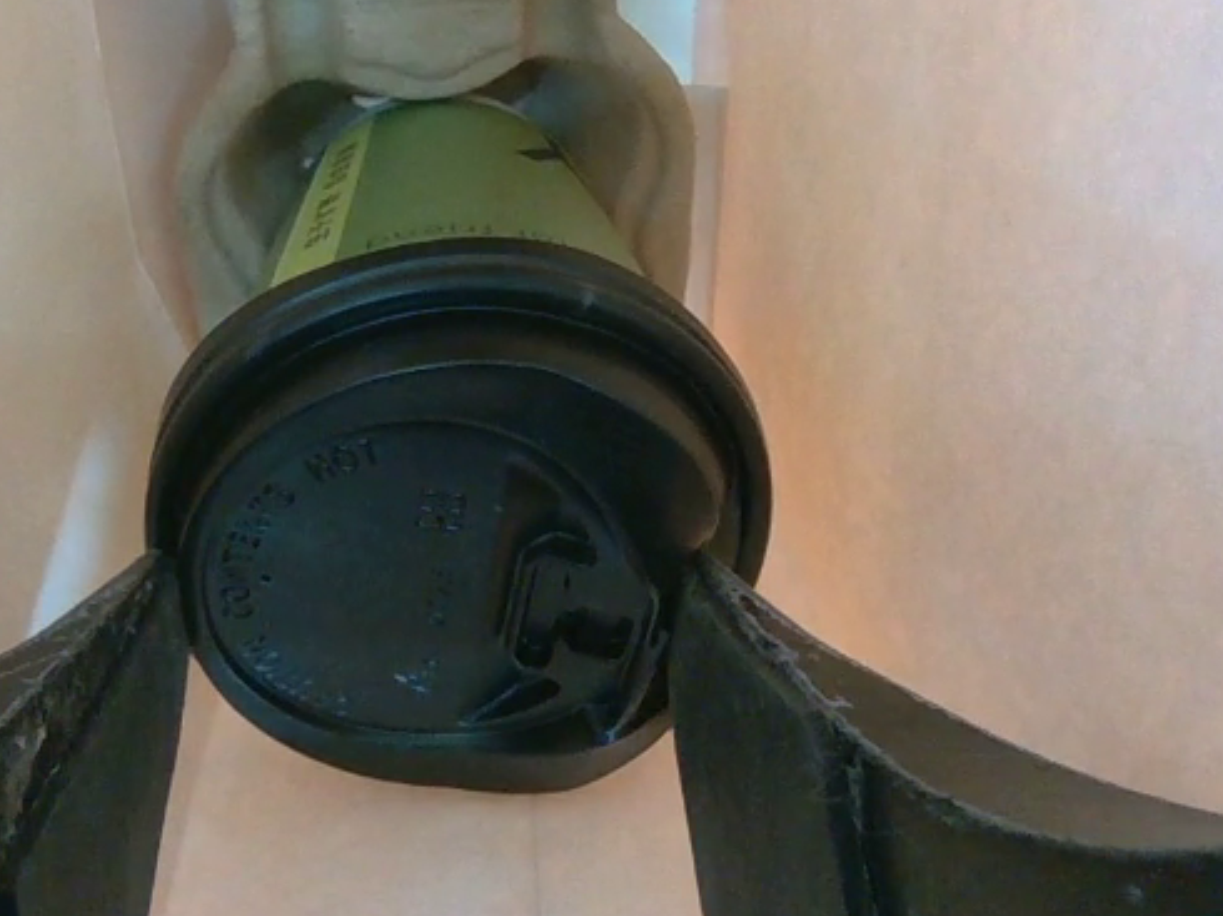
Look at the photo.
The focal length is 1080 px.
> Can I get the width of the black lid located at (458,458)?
8.1 centimetres.
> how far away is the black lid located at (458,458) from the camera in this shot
13.2 centimetres.
